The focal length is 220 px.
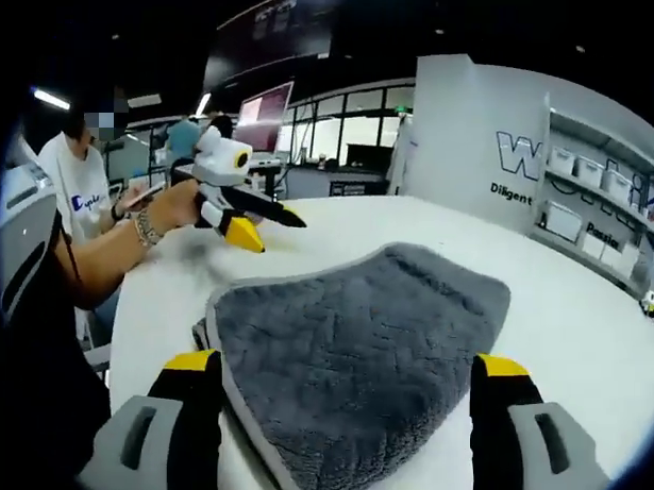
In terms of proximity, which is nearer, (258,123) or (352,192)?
(258,123)

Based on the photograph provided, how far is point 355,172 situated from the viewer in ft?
8.14

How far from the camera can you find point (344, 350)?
0.485 ft

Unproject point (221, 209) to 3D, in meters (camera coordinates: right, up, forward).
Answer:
(-0.123, 0.041, 0.240)

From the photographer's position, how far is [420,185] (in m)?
2.61

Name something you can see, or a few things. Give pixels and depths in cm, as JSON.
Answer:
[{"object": "towel", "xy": [355, 330], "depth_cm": 16.7}]

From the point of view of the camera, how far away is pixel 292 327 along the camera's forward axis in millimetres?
166

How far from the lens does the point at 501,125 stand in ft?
5.59

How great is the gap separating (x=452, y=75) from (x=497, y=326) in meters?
3.12

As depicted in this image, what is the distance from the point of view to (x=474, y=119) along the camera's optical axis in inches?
75.37

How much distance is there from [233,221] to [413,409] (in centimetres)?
23.5

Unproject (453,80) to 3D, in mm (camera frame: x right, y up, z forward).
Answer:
(1523, 2094, 1896)

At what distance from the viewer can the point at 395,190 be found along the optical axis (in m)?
2.58

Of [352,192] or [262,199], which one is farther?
[352,192]

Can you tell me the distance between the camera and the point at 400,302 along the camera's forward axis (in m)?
0.20

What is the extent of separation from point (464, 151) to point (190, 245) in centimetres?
280.2

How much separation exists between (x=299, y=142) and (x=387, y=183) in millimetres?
3486
